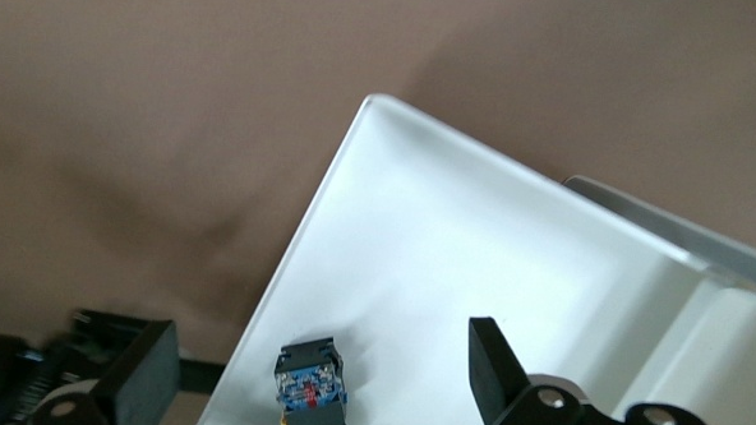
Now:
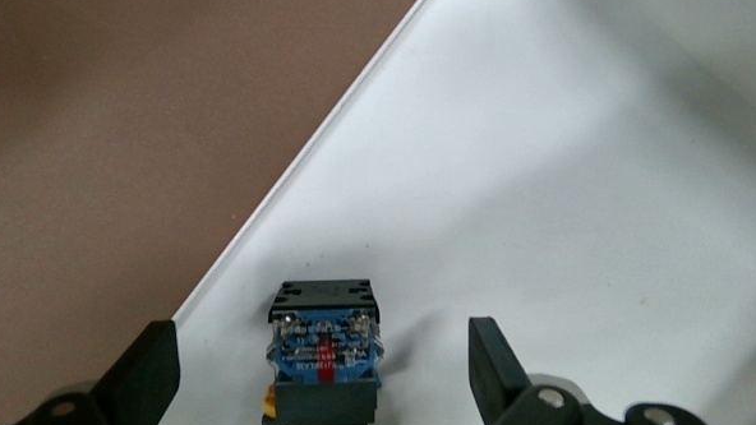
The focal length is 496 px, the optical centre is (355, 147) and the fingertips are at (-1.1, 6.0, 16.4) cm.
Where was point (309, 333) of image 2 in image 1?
[297, 383]
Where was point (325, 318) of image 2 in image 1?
[305, 373]
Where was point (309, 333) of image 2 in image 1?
[297, 383]
